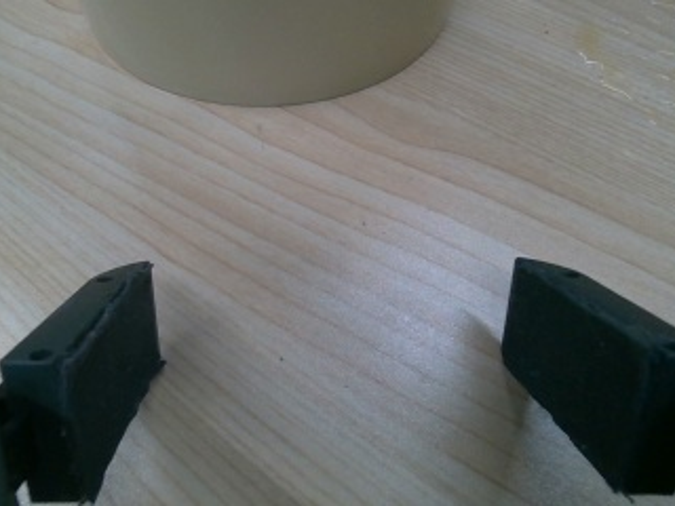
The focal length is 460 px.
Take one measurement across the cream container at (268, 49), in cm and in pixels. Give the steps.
Actual size ≈ 10.0 cm
Opposite edges: (108, 53), (422, 53)
Size in the image = 422 - 108 = 314 px
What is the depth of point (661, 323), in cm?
6.4
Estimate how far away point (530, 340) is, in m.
0.08
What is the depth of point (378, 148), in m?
0.13
